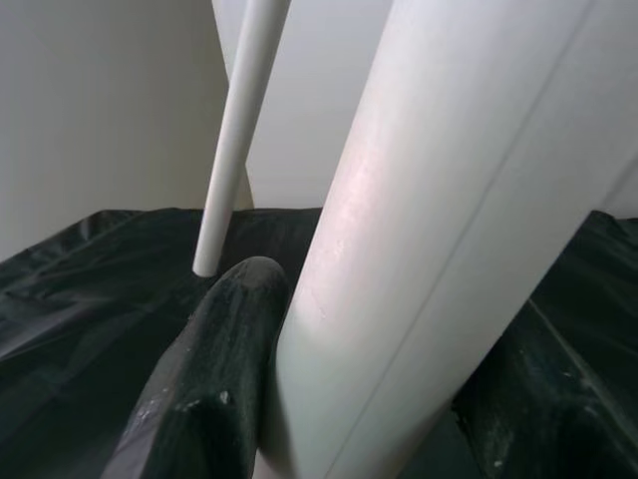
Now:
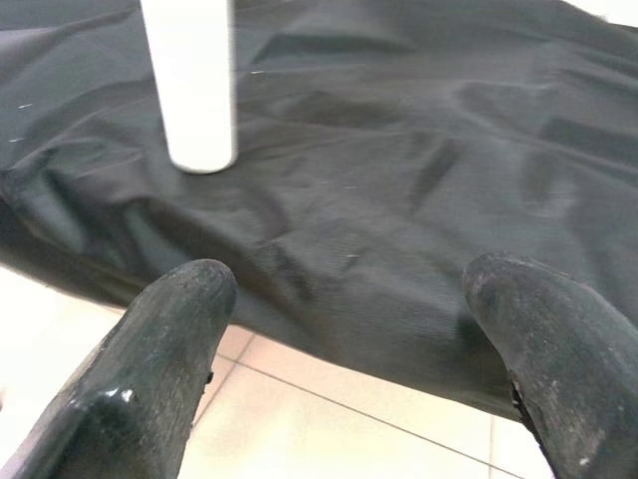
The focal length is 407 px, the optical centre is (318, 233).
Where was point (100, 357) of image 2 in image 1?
on the gripper
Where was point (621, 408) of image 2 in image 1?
on the gripper
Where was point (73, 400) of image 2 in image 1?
on the gripper
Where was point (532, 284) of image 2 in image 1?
on the gripper
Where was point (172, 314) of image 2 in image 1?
on the gripper
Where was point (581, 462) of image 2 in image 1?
on the gripper
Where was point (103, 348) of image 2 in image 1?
on the gripper
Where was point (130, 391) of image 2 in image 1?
on the gripper
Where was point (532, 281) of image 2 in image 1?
on the gripper
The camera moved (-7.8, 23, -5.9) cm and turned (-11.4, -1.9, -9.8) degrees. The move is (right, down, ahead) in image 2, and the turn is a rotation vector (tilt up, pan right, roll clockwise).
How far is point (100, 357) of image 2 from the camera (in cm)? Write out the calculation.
In image 1: it moves with the camera, so can't triangulate
Depth by eye ~ 6.1 cm
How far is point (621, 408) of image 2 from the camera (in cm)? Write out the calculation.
In image 1: it moves with the camera, so can't triangulate
Depth by eye ~ 5.7 cm
